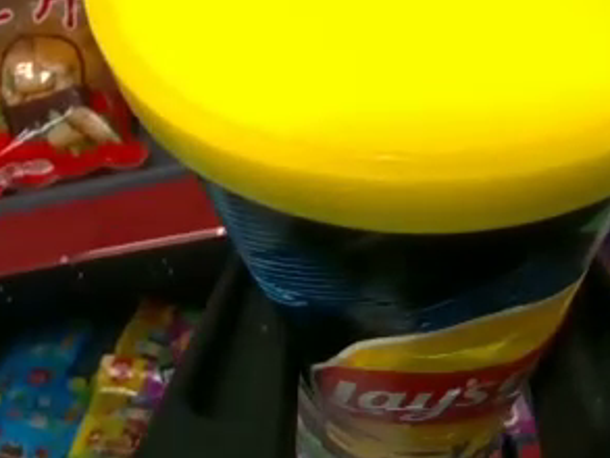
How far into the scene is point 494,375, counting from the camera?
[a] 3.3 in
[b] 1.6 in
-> a
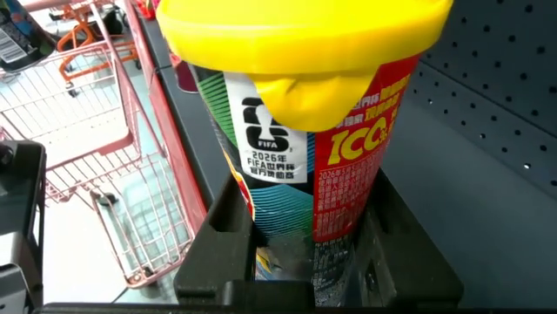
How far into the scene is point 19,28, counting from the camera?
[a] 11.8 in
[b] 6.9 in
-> a
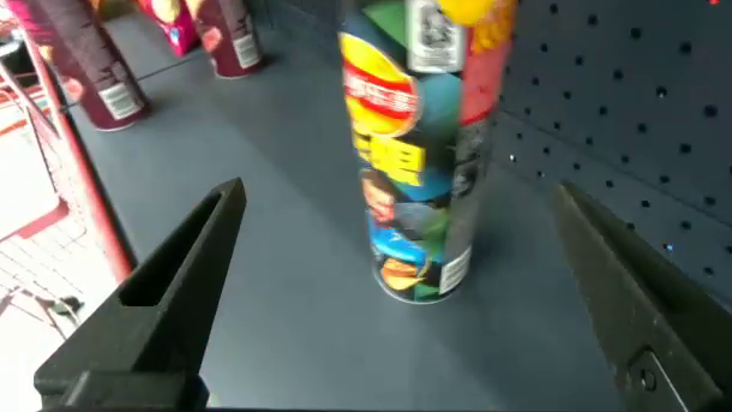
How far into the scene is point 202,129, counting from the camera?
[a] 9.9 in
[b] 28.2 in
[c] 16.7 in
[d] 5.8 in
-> c
